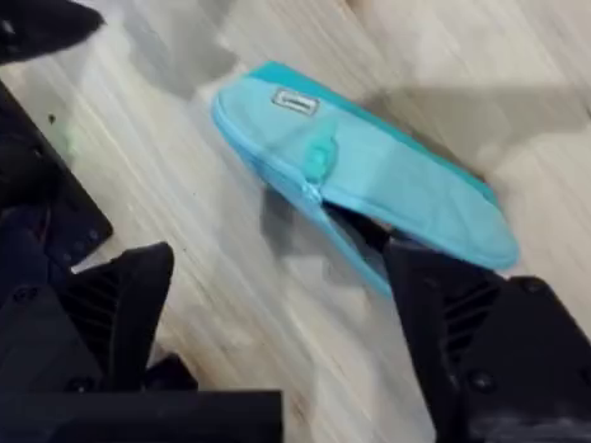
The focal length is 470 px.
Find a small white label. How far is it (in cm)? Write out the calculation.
Pixel: (287, 99)
Edge pixels: (274, 95), (316, 109)
Size in pixels = √((316 − 274)² + (109 − 95)²) = 44 px
Physical size ≈ 3.3 cm
Distance = focal length × physical size ÷ size in pixels = 470 × 3.3 ÷ 44 = 35.2 cm
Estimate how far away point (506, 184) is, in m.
0.355
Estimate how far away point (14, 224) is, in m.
0.462
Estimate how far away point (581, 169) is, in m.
0.340
